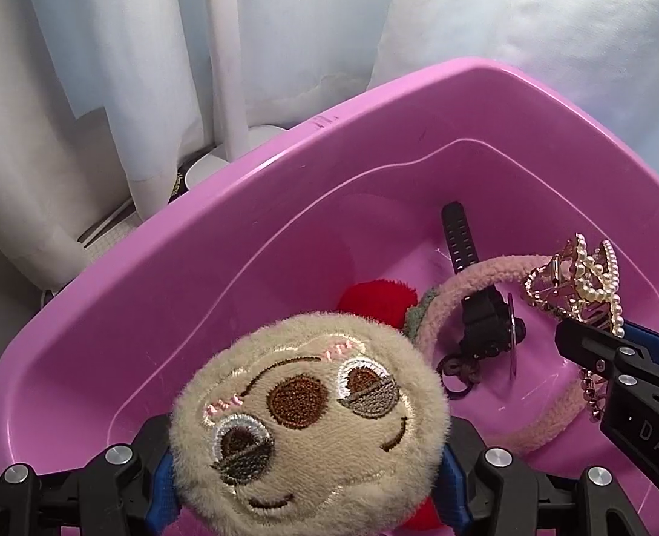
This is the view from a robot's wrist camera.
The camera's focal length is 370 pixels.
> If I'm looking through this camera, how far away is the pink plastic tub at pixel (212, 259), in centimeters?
14.5
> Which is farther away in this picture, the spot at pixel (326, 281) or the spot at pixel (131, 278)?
spot at pixel (326, 281)
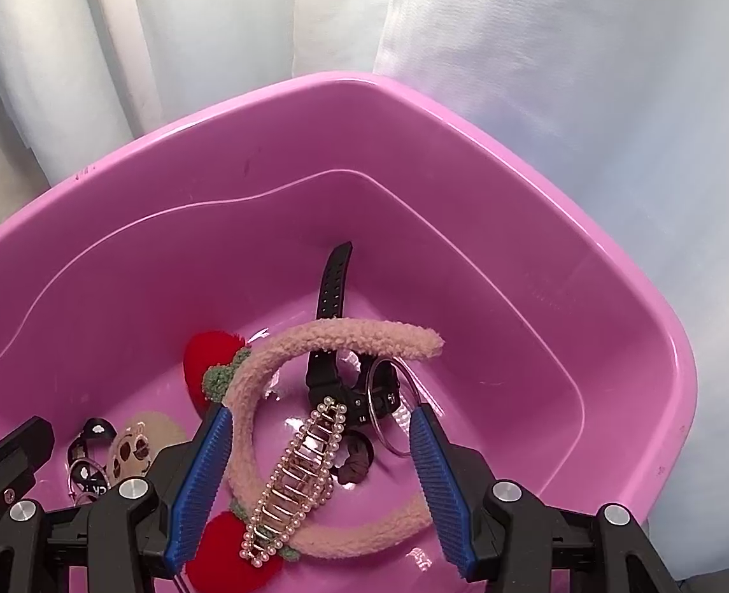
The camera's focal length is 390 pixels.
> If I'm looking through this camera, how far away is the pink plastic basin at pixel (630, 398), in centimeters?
13.9
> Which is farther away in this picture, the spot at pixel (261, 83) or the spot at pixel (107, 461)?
spot at pixel (261, 83)
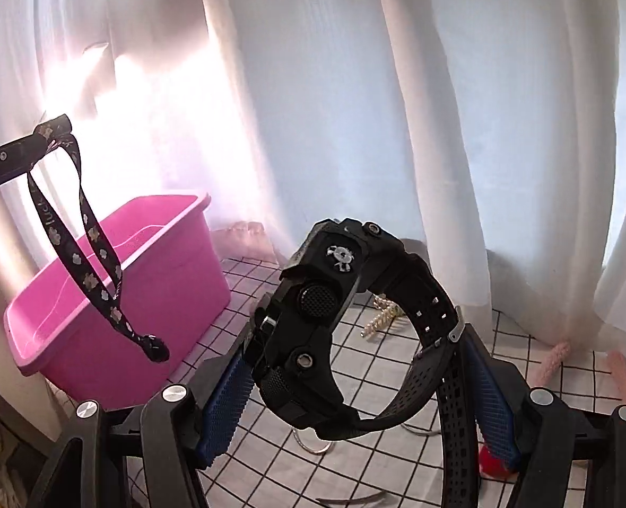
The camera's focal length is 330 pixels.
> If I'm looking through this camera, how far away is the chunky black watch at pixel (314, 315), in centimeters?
9.4
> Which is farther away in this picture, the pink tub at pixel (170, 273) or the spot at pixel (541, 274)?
pink tub at pixel (170, 273)
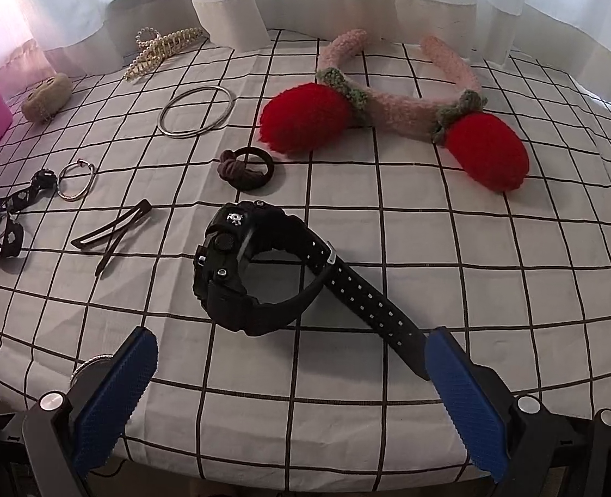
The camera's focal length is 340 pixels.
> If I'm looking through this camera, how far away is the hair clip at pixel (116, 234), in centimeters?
21.0
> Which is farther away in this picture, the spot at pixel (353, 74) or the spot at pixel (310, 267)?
spot at pixel (353, 74)
